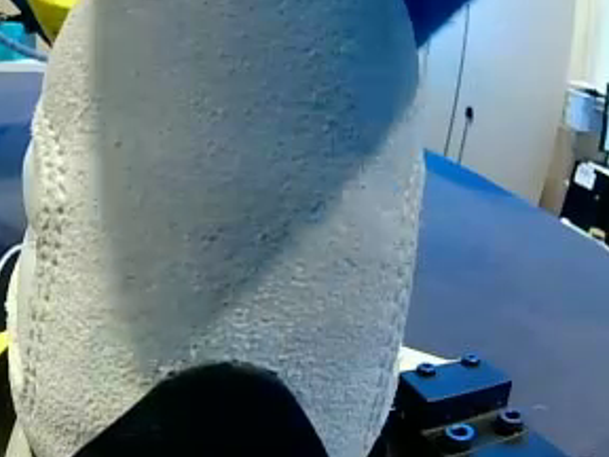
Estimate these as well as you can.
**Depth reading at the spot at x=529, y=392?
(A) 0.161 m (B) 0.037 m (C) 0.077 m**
A

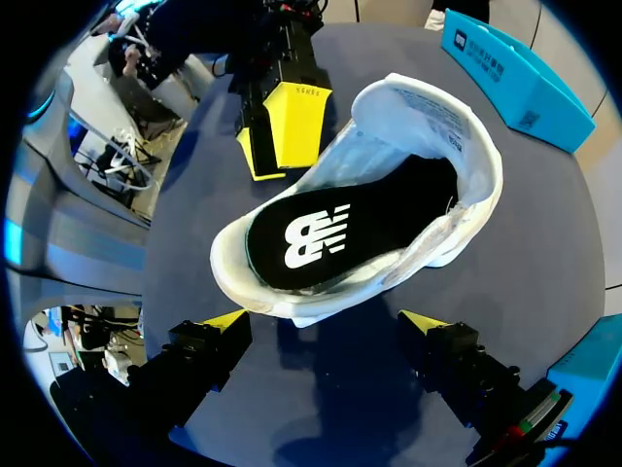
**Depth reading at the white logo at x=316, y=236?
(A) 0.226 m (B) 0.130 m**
B

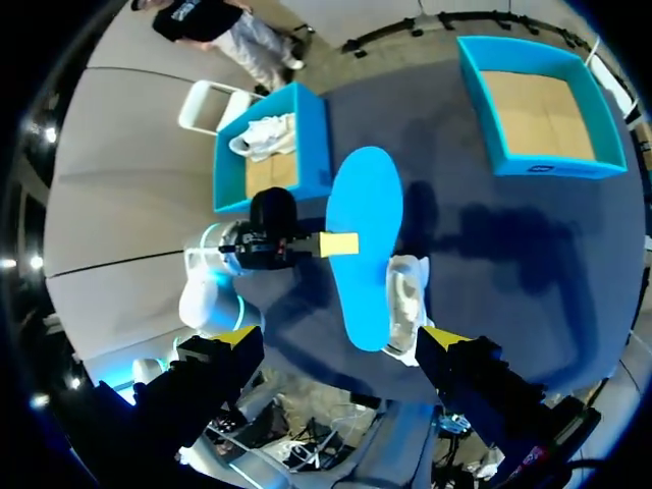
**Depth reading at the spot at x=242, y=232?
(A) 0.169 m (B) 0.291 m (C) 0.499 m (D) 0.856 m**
B

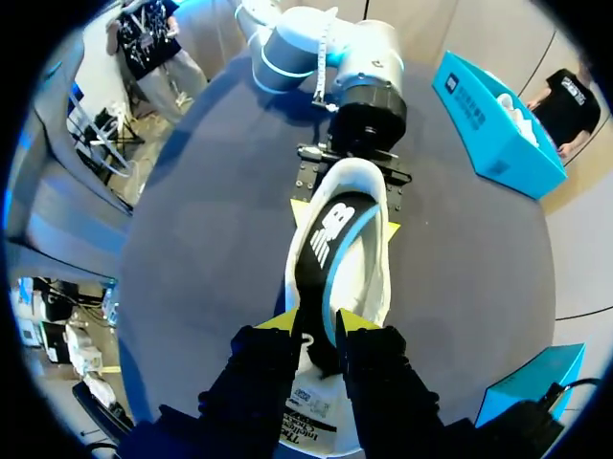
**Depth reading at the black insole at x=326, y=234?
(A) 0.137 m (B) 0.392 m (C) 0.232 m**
A

